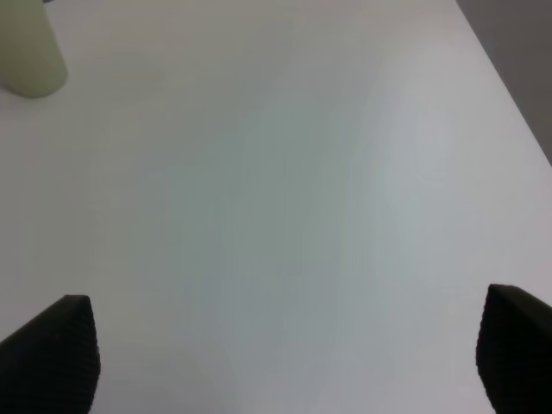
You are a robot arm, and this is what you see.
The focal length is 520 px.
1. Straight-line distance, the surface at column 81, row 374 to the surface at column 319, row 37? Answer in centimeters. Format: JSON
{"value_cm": 52.7}
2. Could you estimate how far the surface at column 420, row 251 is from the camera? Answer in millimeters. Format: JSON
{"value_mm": 412}
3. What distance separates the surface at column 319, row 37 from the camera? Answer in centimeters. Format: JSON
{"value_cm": 57.9}
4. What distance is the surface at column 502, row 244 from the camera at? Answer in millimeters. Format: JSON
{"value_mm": 417}
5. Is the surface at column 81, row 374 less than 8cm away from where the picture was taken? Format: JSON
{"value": false}
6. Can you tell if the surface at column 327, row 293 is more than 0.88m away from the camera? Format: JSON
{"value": false}
